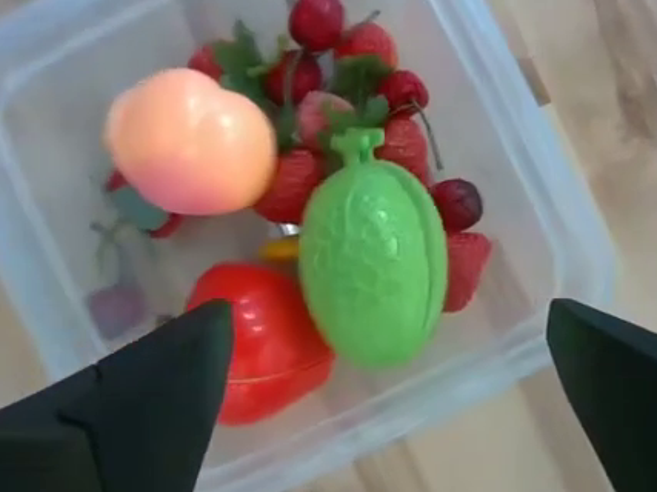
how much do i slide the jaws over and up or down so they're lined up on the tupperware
Left by 15.7 cm, up by 4.5 cm.
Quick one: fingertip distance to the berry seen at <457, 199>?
Approx. 9.7 cm.
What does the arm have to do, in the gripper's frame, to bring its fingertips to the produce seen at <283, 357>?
Left by 3.6 cm, down by 4.5 cm, forward by 5.2 cm.
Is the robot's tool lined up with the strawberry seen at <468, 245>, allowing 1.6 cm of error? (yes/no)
No.
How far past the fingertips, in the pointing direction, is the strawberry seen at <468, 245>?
Approx. 8.8 cm.
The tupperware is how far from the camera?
Approx. 22.4 cm.
